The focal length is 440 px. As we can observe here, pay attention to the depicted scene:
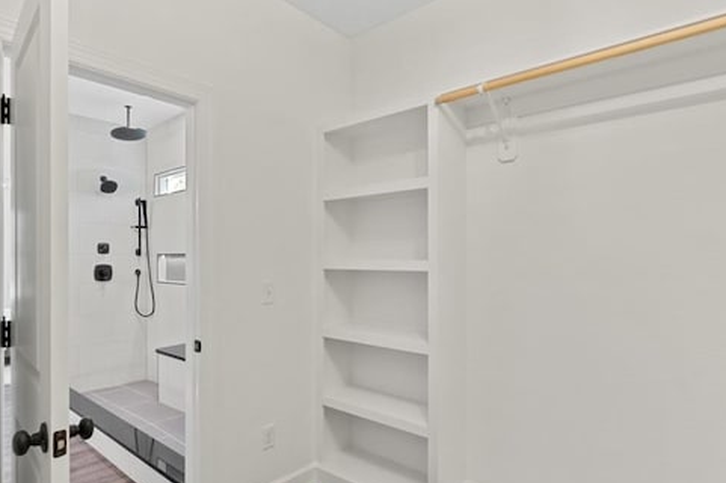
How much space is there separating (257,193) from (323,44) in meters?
1.05

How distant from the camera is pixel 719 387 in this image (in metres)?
1.60

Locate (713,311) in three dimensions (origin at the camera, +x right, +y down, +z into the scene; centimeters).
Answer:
(126, 26, 163)

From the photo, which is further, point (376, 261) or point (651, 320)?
point (376, 261)

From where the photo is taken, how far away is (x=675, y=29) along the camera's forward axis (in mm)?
1552

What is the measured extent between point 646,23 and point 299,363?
7.13ft

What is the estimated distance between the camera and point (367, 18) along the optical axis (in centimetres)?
259

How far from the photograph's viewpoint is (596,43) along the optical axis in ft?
6.31

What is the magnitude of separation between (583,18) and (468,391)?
1749mm

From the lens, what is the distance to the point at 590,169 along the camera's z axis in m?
1.90

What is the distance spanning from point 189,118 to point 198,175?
0.28 meters

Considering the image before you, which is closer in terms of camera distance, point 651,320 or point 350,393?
point 651,320

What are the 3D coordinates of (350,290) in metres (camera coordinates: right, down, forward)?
(-0.08, 0.31, 2.68)

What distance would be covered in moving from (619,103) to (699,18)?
1.12 feet

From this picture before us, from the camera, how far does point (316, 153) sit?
8.28 feet

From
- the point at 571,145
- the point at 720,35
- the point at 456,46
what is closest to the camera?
the point at 720,35

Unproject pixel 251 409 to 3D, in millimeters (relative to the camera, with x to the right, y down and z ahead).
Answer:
(-559, 841, 2116)

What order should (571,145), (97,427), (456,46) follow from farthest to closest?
(97,427) > (456,46) > (571,145)

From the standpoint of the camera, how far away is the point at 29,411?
1.13 meters

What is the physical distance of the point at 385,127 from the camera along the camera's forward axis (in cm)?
250

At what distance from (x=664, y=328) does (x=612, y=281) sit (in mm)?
248

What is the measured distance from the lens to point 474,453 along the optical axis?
216cm
